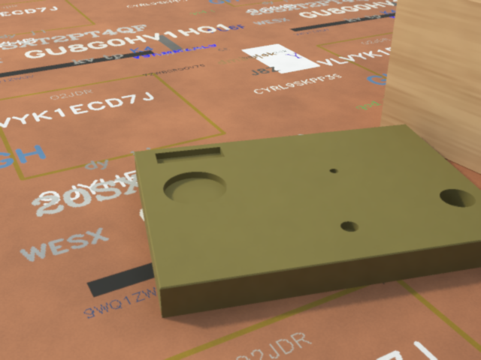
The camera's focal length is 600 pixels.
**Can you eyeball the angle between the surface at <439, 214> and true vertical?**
approximately 90°

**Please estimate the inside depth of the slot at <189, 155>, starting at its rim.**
approximately 4 millimetres

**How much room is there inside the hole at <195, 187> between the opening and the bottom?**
approximately 4 millimetres

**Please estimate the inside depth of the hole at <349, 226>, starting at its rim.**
approximately 4 millimetres

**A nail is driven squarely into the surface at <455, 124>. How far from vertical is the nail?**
approximately 90°

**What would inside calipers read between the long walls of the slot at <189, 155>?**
approximately 12 millimetres

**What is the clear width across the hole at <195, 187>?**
approximately 31 millimetres

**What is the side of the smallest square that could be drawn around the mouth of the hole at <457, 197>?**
approximately 17 millimetres

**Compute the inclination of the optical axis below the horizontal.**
approximately 30°

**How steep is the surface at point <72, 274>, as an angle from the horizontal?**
approximately 0°

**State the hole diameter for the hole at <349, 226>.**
approximately 8 millimetres

